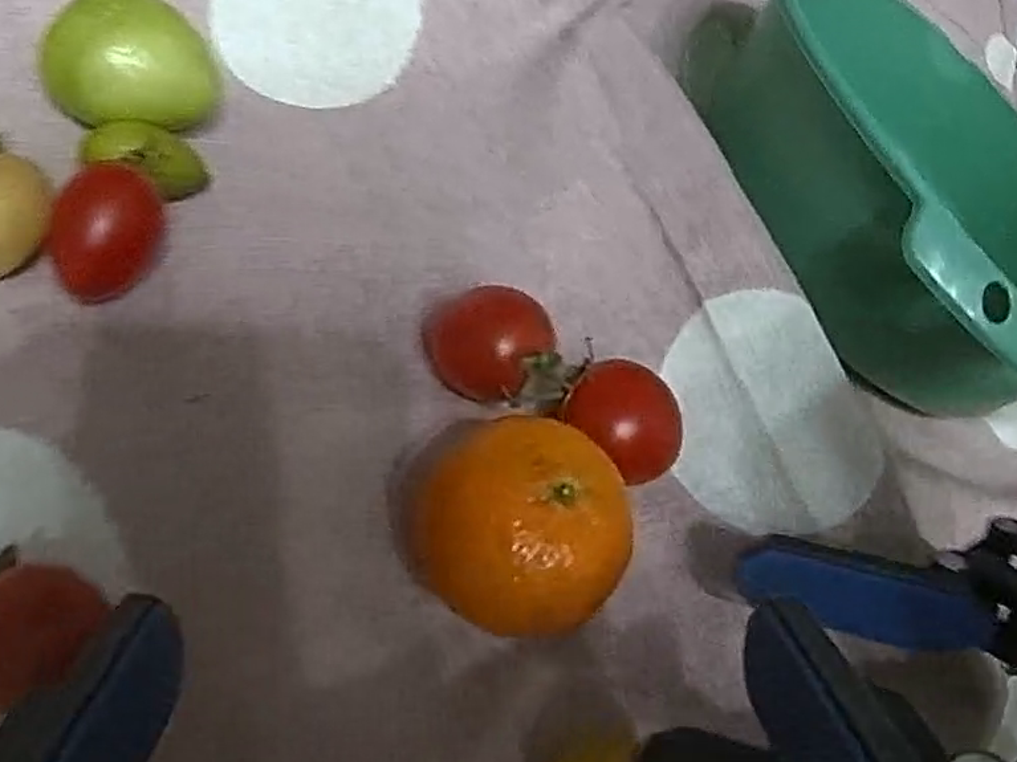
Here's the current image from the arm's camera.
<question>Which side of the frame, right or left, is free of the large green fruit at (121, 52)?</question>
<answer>Right</answer>
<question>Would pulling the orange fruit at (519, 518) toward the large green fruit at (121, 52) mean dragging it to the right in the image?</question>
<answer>No</answer>
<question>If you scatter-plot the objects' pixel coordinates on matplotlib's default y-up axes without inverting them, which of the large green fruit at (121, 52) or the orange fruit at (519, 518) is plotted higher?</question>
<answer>The orange fruit</answer>
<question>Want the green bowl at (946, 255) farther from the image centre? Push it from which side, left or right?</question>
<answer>Left</answer>
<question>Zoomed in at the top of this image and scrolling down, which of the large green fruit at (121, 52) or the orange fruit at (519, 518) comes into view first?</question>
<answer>The large green fruit</answer>
